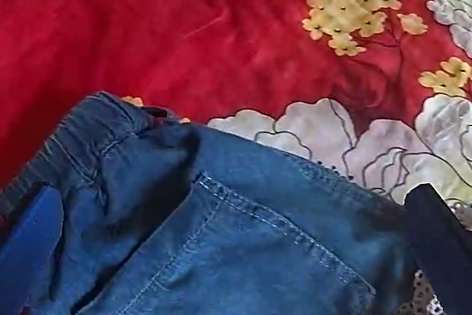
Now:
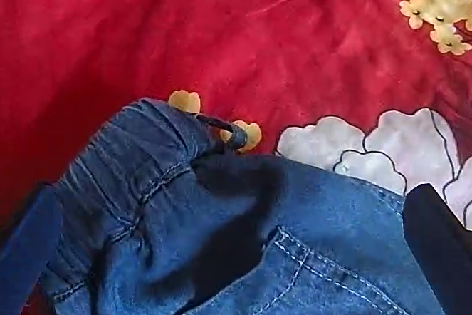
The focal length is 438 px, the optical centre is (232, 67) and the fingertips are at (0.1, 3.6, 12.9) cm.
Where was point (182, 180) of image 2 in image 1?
[130, 138]
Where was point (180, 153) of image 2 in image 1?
[128, 124]
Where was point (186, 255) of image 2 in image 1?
[134, 201]
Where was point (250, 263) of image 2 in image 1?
[181, 197]
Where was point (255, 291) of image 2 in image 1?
[188, 219]
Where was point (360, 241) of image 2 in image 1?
[269, 186]
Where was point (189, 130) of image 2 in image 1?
[134, 112]
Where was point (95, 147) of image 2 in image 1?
[64, 125]
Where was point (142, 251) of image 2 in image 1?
[100, 199]
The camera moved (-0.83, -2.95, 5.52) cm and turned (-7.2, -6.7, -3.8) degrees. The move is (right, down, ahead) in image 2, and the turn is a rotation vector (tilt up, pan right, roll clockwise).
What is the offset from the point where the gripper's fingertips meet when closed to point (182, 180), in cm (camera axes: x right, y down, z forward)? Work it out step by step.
In image 1: (130, 138)
Lens distortion: small
With the camera's turn undone = (130, 138) rotated by (7.2, 6.7, 3.8) degrees = (181, 76)
Parallax in y = 76 − 180 = -104 px
Pixels from centre = 76 − 67 = 9 px
Depth = (focal length × move down − pixels from centre × move ahead) ÷ parallax = (438 × (-2.95) − 9 × 5.52) ÷ (-104) = (-1292.1 − 49.68) ÷ (-104) = -1341.78 ÷ (-104) = 12.9 cm
Right of the camera = (x − centre x) × depth ÷ focal length = (182 − 232) × 12.9 ÷ 438 = -1.5 cm
Down from the camera = (y − centre y) × depth ÷ focal length = (180 − 67) × 12.9 ÷ 438 = 3.3 cm
Offset = (right, down, depth) − fingertips = (-1.5, 3.3, 12.9) − (0.1, 3.6, 12.9) = (-1.6, -0.3, 0.0) cm
Between the fingers? yes
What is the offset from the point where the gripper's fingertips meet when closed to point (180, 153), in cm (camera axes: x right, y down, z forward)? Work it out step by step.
In image 1: (128, 124)
Lens distortion: small
With the camera's turn undone = (128, 124) rotated by (7.2, 6.7, 3.8) degrees = (180, 63)
Parallax in y = 63 − 153 = -90 px
Pixels from centre = 63 − 67 = -4 px
Depth = (focal length × move down − pixels from centre × move ahead) ÷ parallax = (438 × (-2.95) − (-4) × 5.52) ÷ (-90) = (-1292.1 − (-22.08)) ÷ (-90) = -1270.02 ÷ (-90) = 14.1 cm
Right of the camera = (x − centre x) × depth ÷ focal length = (180 − 232) × 14.1 ÷ 438 = -1.7 cm
Down from the camera = (y − centre y) × depth ÷ focal length = (153 − 67) × 14.1 ÷ 438 = 2.8 cm
Offset = (right, down, depth) − fingertips = (-1.7, 2.8, 14.1) − (0.1, 3.6, 12.9) = (-1.8, -0.8, 1.2) cm
Between the fingers? maybe
